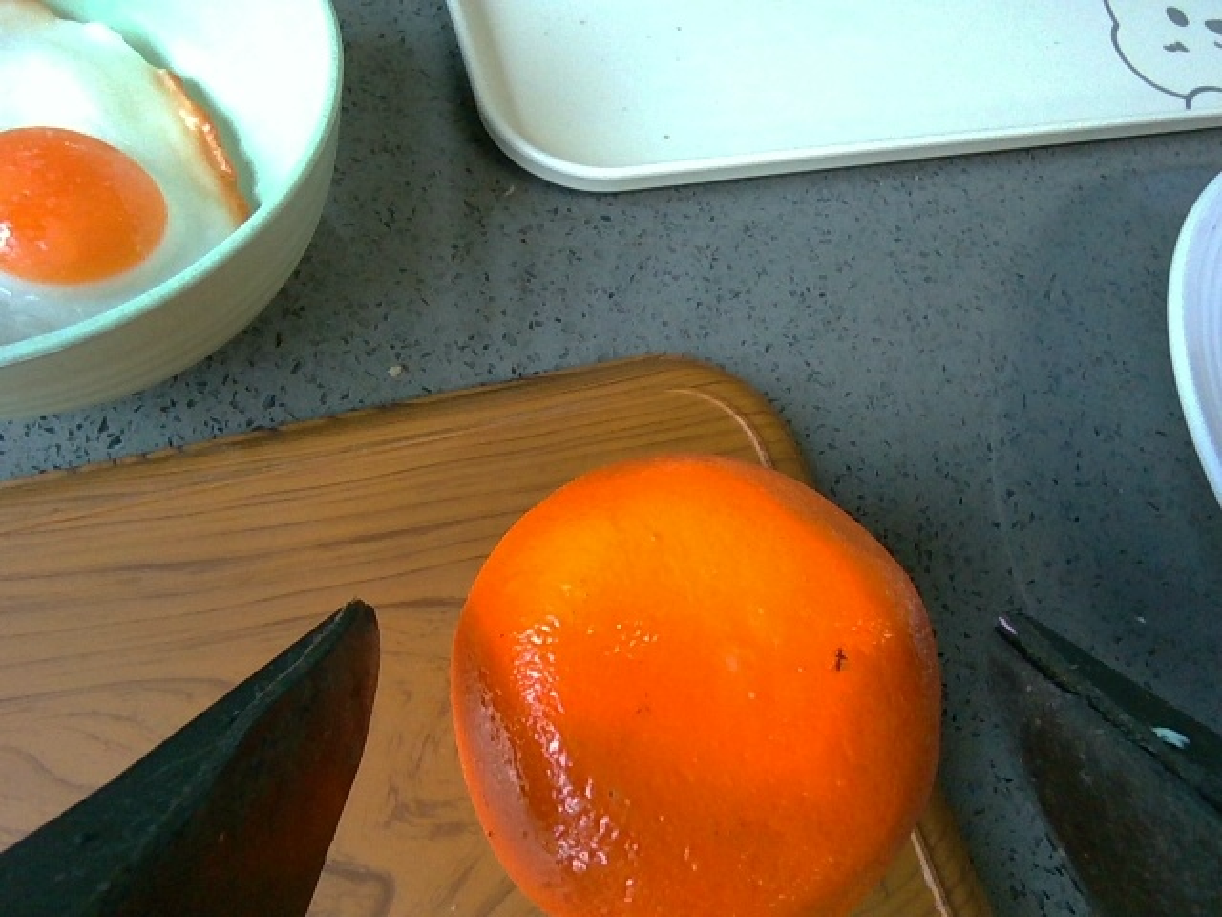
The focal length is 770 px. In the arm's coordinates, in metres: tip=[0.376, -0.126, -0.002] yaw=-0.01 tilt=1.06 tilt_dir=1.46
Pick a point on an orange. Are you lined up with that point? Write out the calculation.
Orange: at (695, 677)
Where the gripper would land if lowered straight down: (676, 629)
Error right in the picture ≈ 0.000 m
Error up in the picture ≈ -0.008 m
Picture right, in the arm's axes = (cos(yaw), sin(yaw)) = (cos(-0.01), sin(-0.01)) = (1.000, -0.010)
Picture up, in the arm's axes = (-sin(yaw), cos(yaw)) = (0.010, 1.000)
Move = error right × picture right + error up × picture up = 0.000 × (1.000, -0.010) + (-0.008) × (0.010, 1.000) = (0.000, -0.008) m
Goal = tip + move = (0.376, -0.126) + (0.000, -0.008) = (0.376, -0.134) m
Length of the move = √(0.000² + (-0.008)²) = 0.008 m
Lined up (within 0.02 m)? 0.008 < 0.02, so yes
